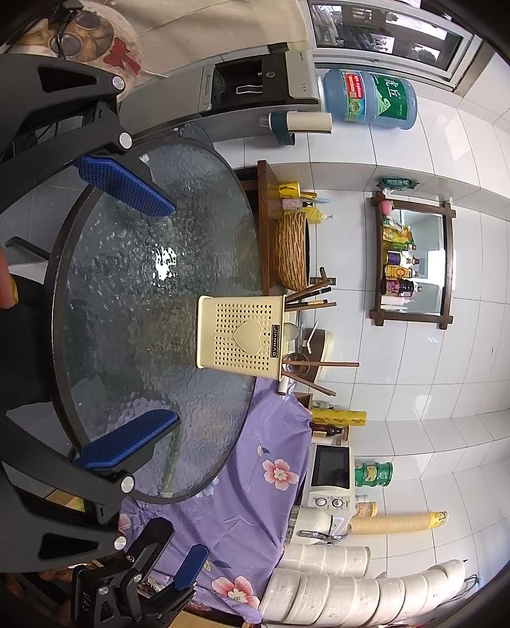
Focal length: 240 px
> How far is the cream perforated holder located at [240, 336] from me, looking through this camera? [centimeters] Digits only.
40.7
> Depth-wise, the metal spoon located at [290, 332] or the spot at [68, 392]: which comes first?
spot at [68, 392]
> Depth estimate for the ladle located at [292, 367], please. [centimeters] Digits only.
43.9
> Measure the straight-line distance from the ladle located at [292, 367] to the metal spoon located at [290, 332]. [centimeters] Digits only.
8.4
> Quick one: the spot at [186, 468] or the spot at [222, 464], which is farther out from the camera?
spot at [222, 464]
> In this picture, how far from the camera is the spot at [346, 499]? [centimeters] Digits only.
74.8
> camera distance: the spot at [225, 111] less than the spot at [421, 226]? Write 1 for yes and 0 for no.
1
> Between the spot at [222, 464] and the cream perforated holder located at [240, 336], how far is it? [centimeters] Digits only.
41.4
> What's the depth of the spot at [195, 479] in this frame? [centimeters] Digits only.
42.3
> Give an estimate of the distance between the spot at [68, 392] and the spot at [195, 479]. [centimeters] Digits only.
37.9
